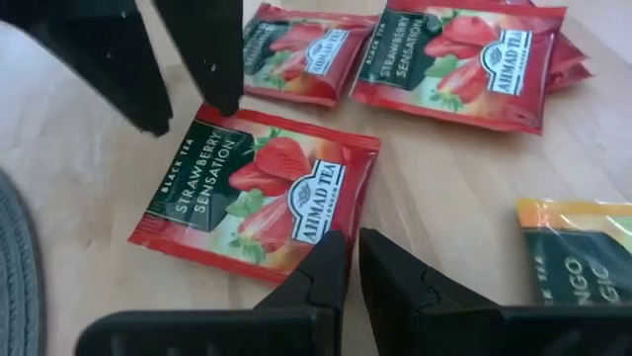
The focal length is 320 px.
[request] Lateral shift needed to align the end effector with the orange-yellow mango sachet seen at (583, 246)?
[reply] About 6.8 cm to the right, I think.
